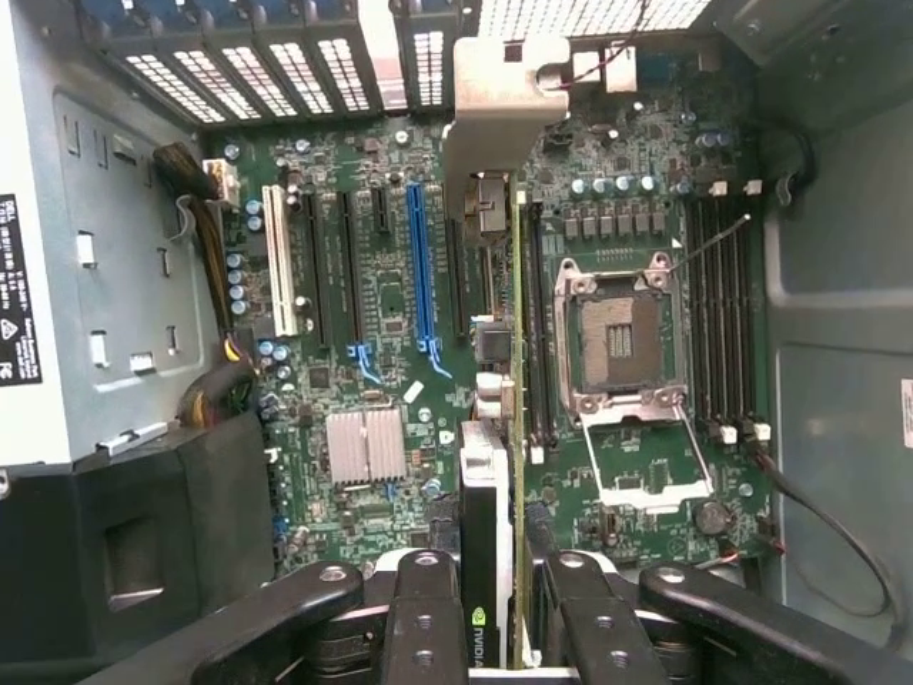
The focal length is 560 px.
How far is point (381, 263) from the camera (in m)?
0.335
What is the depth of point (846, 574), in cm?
28.8
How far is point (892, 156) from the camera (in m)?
0.242
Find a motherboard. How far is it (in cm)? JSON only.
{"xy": [375, 310], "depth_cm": 33.6}
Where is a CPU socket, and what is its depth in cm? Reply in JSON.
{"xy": [619, 353], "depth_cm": 34.0}
